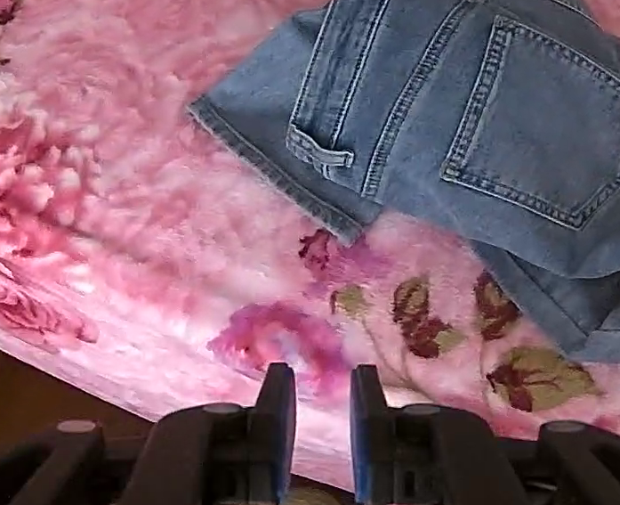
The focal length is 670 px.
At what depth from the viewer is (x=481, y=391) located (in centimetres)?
45.5

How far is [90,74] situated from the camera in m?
0.52

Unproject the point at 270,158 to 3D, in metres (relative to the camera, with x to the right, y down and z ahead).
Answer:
(-0.029, -0.069, 0.496)

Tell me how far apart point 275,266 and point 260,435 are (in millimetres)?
368

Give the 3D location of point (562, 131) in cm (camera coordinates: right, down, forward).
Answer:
(16.8, -8.0, 42.5)

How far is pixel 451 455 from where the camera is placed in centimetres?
9.1

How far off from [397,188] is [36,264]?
0.874 feet

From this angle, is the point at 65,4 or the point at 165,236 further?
the point at 65,4

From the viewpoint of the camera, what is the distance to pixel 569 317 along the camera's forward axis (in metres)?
0.45

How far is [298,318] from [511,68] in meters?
0.22

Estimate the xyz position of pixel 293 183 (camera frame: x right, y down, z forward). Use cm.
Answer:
(-1.2, -5.0, 48.9)

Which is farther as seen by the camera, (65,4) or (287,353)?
(65,4)

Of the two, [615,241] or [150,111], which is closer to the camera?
[615,241]

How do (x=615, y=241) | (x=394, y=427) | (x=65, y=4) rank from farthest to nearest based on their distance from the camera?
1. (x=65, y=4)
2. (x=615, y=241)
3. (x=394, y=427)

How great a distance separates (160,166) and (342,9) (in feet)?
0.57

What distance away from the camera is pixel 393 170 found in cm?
45.1

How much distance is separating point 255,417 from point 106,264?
38.0 cm

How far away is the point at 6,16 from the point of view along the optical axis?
0.54m

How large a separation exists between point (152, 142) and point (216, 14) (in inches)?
5.63

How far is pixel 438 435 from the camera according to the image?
99 mm

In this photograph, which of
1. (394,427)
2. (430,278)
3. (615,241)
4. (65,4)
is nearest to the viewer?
(394,427)

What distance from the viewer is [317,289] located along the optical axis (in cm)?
46.8

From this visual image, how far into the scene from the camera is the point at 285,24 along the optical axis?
477mm
